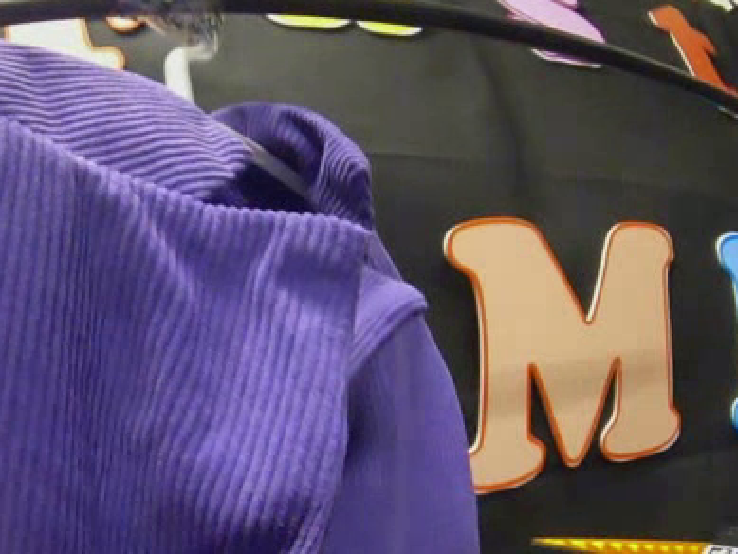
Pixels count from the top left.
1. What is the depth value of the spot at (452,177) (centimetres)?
64
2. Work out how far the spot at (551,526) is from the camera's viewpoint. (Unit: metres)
0.59
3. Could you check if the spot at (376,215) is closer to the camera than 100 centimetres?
Yes.
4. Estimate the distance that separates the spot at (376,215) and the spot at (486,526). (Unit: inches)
14
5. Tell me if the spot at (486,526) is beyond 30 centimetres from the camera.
Yes.
